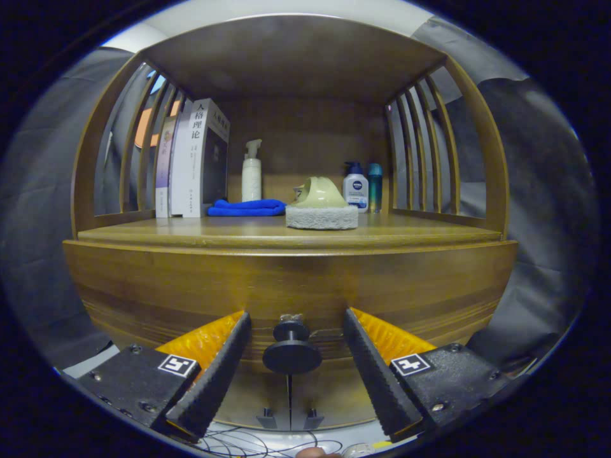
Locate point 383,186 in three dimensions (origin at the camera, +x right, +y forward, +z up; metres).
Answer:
(0.201, 0.491, 0.127)

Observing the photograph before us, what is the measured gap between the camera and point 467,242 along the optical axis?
0.517 ft

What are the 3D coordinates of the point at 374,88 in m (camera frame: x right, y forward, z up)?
(0.171, 0.356, 0.390)

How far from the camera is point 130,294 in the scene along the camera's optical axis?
128mm

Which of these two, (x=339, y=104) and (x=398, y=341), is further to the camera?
(x=339, y=104)

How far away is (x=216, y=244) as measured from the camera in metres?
0.141

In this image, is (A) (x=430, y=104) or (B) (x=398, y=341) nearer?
(B) (x=398, y=341)

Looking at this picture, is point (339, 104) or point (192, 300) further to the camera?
point (339, 104)

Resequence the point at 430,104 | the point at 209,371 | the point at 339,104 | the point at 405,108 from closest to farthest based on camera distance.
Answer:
the point at 209,371 → the point at 430,104 → the point at 405,108 → the point at 339,104

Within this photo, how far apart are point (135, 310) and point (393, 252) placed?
9.50 inches

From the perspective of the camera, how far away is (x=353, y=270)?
0.462 feet

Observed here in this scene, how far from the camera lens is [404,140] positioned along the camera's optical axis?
38.6cm

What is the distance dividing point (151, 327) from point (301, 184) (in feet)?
1.456

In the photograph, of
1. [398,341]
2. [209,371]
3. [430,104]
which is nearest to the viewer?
[209,371]

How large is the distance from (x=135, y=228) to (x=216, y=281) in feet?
0.490

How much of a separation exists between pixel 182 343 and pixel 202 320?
6.0 cm

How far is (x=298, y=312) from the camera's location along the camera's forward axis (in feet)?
0.463

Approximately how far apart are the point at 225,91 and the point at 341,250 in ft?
1.718

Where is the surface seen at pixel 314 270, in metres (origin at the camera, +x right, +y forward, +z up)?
(0.006, 0.138, -0.032)

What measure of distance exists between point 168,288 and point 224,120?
43.6 cm

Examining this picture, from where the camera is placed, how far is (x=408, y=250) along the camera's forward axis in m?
0.146

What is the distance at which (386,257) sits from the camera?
0.142 m

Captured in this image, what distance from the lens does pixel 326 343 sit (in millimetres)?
145
